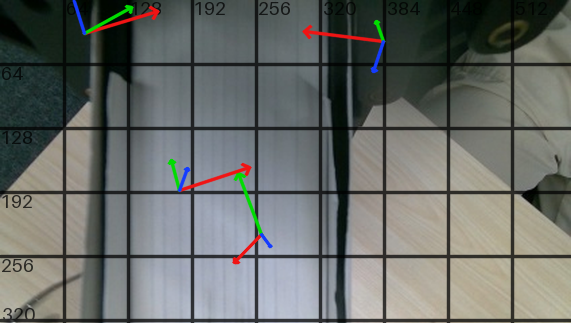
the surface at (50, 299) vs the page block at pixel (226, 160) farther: the surface at (50, 299)
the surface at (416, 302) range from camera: 0.279 metres
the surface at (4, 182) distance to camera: 0.949 metres
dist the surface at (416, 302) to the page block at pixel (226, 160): 0.289 metres
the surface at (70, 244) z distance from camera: 0.280 metres
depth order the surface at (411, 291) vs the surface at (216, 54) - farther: the surface at (411, 291)
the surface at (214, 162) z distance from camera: 0.064 metres
